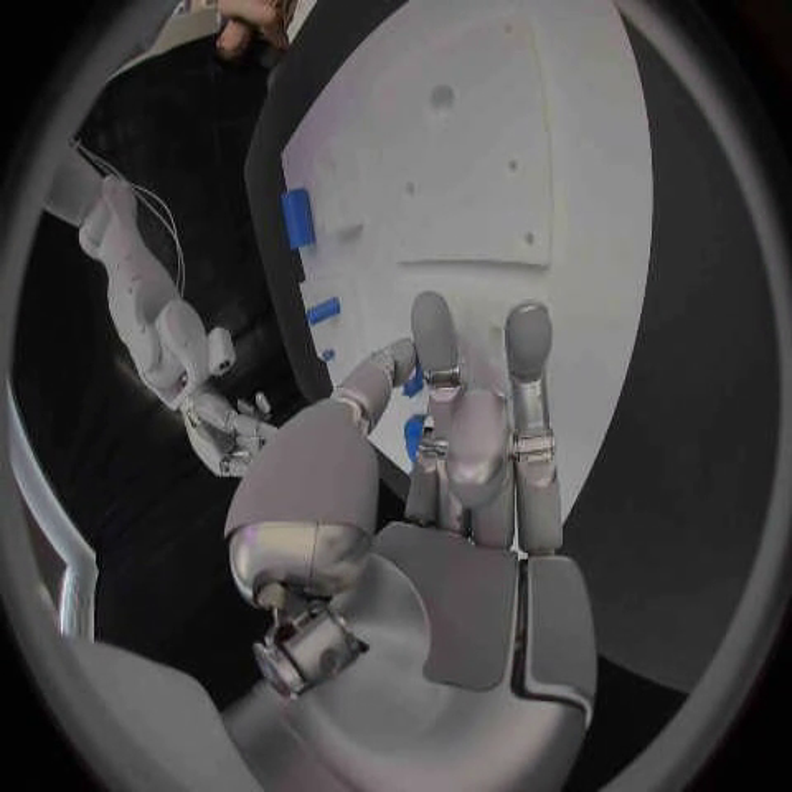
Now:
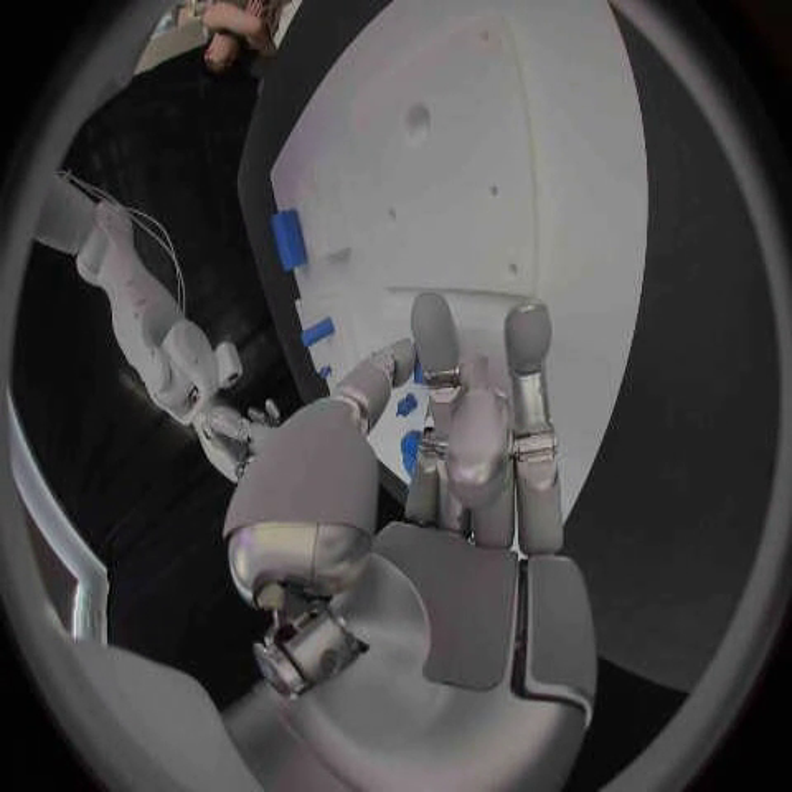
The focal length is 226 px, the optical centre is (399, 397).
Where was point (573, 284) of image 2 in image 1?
[585, 257]
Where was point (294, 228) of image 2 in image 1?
[304, 207]
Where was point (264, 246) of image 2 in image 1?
[269, 230]
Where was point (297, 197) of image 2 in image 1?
[310, 175]
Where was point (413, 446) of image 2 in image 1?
[416, 432]
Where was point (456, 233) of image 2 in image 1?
[474, 206]
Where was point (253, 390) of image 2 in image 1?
[245, 380]
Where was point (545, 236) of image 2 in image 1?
[559, 212]
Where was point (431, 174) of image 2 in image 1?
[451, 150]
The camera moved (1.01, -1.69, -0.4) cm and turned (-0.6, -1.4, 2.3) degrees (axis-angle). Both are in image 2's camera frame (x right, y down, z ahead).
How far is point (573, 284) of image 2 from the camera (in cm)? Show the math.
In image 1: (585, 257)
Lens distortion: too large to triangulate
Estimated depth: about 7.9 cm
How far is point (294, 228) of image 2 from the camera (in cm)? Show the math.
In image 1: (304, 207)
Lens distortion: too large to triangulate
Estimated depth: about 21.5 cm
